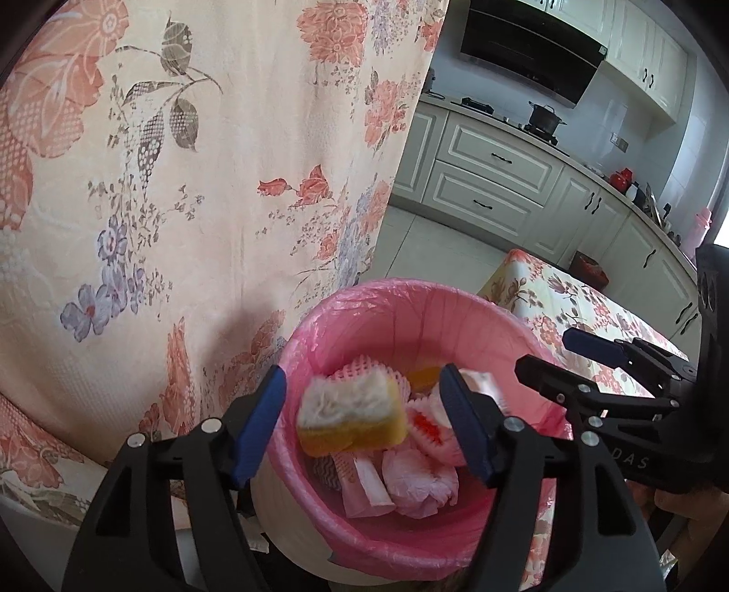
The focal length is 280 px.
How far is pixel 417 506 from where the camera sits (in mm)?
223

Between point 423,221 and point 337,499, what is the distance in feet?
5.660

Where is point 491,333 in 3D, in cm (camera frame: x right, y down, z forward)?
(12.9, 3.3, 26.0)

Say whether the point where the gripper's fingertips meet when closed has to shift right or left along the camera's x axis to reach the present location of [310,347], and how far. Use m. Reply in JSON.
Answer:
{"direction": "left", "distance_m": 0.038}

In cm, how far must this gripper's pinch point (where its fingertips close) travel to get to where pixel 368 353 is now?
17.4

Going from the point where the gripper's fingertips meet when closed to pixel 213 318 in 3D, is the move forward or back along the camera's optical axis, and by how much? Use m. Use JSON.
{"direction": "forward", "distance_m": 0.068}

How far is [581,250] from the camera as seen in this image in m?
1.429

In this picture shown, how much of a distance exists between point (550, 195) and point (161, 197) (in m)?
1.823

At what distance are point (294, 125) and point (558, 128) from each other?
2168mm

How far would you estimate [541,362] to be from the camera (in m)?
0.131

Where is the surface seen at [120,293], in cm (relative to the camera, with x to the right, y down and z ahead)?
(-9.3, -0.2, 7.9)

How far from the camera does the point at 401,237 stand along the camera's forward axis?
5.179 feet

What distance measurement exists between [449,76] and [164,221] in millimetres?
2171

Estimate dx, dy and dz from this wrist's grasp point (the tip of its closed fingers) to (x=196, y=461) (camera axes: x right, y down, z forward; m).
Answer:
(-0.045, 0.009, -0.073)

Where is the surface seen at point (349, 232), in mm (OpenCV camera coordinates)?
(-21, -109, 442)

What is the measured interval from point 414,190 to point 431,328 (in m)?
1.576

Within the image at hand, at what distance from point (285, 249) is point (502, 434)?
0.831 feet

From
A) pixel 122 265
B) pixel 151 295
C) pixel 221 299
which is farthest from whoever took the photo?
pixel 221 299

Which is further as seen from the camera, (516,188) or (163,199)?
(516,188)

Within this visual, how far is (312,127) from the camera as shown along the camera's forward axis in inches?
8.03

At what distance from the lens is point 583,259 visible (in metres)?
1.355

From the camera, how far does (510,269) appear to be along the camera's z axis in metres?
0.470

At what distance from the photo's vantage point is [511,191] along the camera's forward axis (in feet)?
4.665

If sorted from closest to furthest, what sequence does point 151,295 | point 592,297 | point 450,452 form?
point 151,295, point 450,452, point 592,297

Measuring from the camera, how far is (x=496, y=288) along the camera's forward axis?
1.667 feet

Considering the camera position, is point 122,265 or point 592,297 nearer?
point 122,265

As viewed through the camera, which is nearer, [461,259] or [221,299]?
[221,299]
